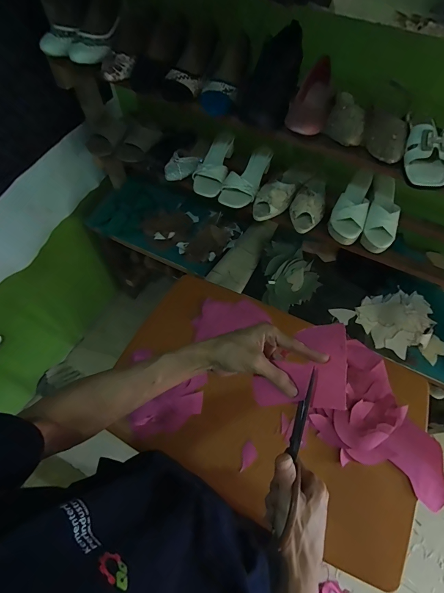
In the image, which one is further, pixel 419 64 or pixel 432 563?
pixel 432 563

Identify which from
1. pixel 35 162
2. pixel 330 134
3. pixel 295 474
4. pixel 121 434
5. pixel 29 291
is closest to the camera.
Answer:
pixel 295 474

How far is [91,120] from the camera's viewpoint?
37.64 inches

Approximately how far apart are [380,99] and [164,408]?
37.43 inches

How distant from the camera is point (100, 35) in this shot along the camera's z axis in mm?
697

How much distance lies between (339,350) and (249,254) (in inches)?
24.70

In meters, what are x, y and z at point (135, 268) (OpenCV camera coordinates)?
(-0.412, -0.135, 1.477)

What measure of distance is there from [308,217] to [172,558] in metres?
0.729

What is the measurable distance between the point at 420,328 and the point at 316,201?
0.479 m

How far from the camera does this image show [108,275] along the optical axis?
54.82 inches

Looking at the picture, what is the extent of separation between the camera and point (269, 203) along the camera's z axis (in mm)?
798

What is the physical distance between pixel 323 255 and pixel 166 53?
29.13 inches

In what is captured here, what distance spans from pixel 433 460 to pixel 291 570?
56.0 centimetres

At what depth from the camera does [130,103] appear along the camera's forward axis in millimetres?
1036

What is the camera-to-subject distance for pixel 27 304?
1126 millimetres

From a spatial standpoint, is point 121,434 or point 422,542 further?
point 422,542

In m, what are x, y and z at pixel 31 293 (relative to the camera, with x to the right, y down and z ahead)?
(-0.688, -0.011, 1.117)

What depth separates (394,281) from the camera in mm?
1029

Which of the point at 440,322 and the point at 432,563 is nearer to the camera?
the point at 440,322

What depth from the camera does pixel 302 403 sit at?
1.310 feet

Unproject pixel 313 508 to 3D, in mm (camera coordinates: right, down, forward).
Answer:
(104, 239, 349)

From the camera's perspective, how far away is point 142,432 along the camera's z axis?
2.296 ft

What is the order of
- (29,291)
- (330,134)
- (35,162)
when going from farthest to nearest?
(29,291)
(35,162)
(330,134)
